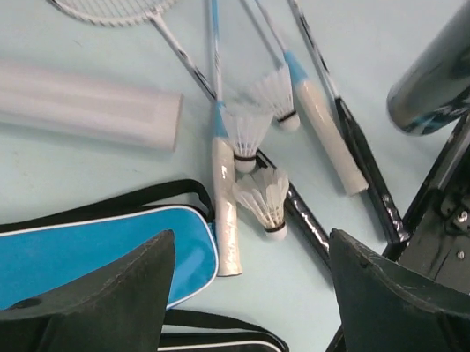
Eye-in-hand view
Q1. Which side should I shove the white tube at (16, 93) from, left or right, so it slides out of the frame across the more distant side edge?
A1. Left

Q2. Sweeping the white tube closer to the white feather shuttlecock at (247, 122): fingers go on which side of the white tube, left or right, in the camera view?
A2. Left

